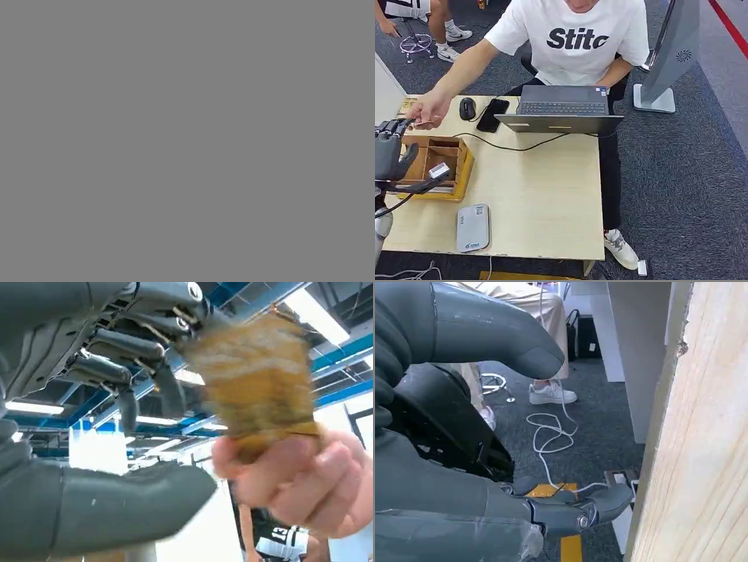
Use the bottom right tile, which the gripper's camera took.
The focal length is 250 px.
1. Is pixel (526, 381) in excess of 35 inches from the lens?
Yes
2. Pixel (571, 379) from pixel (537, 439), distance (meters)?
0.735 meters
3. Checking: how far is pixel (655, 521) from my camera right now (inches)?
7.3 inches
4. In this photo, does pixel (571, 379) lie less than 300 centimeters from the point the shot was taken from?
Yes
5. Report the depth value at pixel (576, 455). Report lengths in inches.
45.6 inches
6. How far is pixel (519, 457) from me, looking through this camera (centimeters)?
114.1 centimeters
